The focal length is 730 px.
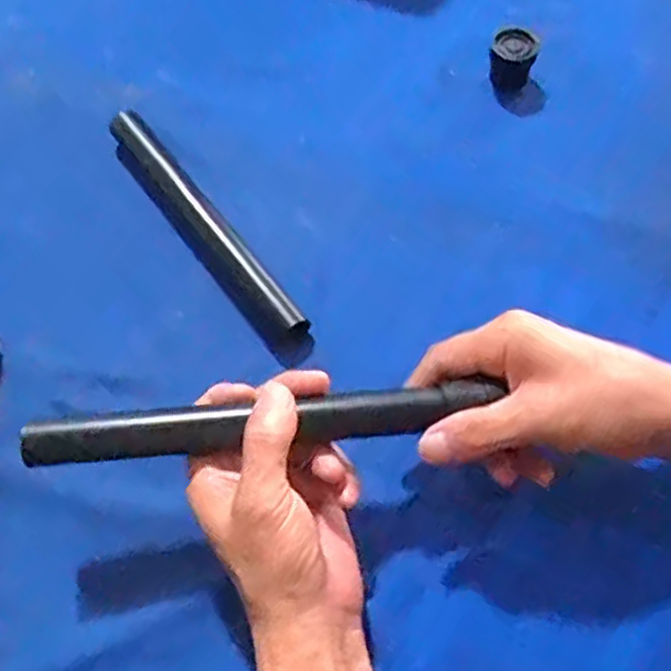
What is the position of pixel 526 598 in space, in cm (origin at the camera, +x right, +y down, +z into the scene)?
(10.4, 14.3, 40.2)

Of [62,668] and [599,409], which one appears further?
[62,668]

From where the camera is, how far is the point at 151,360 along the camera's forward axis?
0.486 metres

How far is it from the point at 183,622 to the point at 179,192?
0.274m

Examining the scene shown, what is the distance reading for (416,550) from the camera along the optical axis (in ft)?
1.346

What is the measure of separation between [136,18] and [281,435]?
405mm

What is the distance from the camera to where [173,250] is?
50.4cm

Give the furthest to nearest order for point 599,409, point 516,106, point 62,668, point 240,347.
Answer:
point 516,106
point 240,347
point 62,668
point 599,409

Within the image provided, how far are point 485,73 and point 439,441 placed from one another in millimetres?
305

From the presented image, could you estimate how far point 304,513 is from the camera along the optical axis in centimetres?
35.7

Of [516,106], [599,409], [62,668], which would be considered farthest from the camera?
[516,106]

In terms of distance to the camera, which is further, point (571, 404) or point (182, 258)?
point (182, 258)

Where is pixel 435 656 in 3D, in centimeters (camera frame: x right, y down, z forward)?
(5.4, 17.3, 39.8)

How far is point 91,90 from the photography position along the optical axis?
22.30 inches

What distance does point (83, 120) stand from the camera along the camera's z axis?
1.804ft

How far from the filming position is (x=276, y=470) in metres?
0.350

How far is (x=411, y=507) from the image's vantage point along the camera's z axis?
42.0 cm

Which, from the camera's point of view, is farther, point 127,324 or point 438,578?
point 127,324

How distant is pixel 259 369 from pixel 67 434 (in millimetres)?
138

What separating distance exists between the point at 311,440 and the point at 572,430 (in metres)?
0.131

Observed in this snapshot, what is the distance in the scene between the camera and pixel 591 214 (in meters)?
0.710

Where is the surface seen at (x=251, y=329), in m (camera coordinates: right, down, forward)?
(-0.055, -0.004, 0.479)

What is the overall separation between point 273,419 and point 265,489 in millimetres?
34
